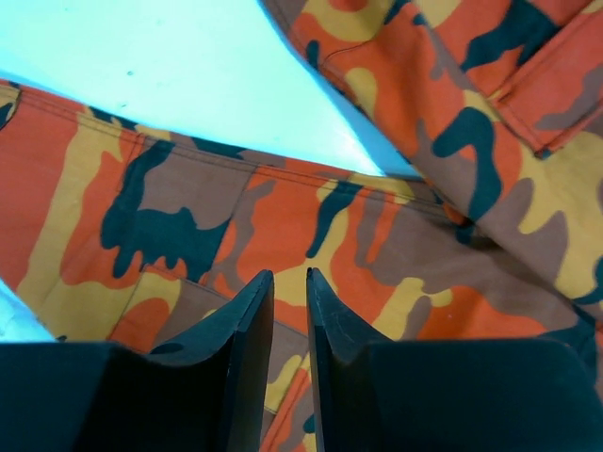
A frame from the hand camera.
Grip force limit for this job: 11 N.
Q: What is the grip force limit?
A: 11 N
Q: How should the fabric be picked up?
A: Pinch a fold or edge of the fabric between the fingers and lift slowly so it doesn't snag or slip.
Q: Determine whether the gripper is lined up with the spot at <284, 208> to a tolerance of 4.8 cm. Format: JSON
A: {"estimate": false}
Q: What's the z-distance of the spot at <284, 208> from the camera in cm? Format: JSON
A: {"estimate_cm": 29.7}
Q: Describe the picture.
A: Two dark gripper fingers are seen over camouflage-patterned fabric in orange, brown, yellow and dark teal, lying on a pale blue surface.
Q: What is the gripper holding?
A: The gripper doesn't appear to be holding anything, as its fingers are open with a gap between them.
